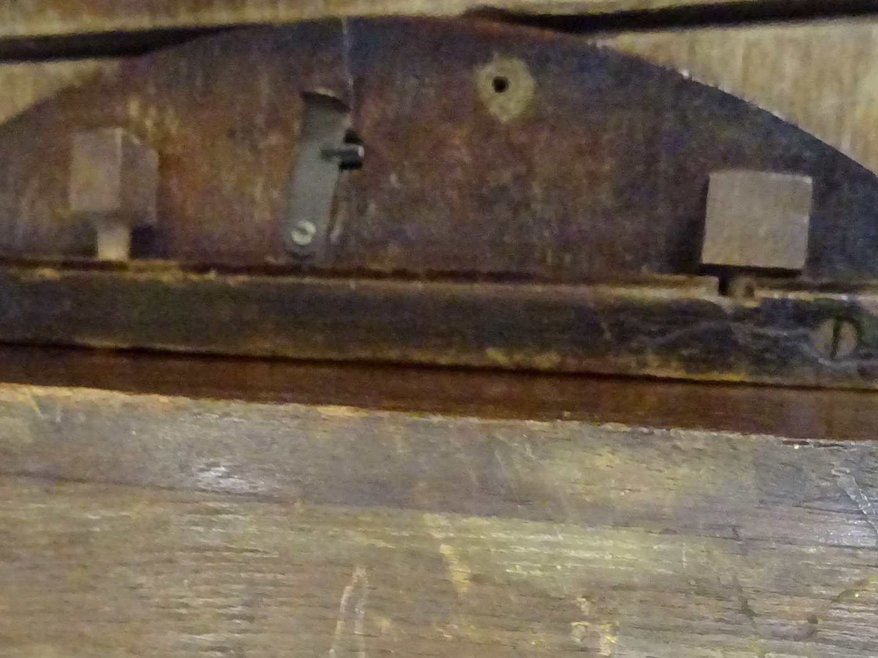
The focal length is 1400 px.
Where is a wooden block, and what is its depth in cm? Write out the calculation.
Pixel: (114, 187)
Edges: (106, 128), (122, 258)
Apparent size = √((122 − 106)² + (258 − 128)²) = 131 px
Physical size ≈ 3.8 cm
Distance from the camera = focal length × physical size ÷ apparent size = 1400 × 3.8 ÷ 131 = 40.6 cm
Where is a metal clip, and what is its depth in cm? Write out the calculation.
Pixel: (319, 172)
Edges: (302, 257), (331, 96)
Apparent size = √((331 − 302)² + (257 − 96)²) = 164 px
Physical size ≈ 4.8 cm
Distance from the camera = focal length × physical size ÷ apparent size = 1400 × 4.8 ÷ 164 = 41.0 cm
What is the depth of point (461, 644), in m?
0.272
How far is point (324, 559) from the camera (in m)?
0.276
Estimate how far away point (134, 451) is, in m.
0.282
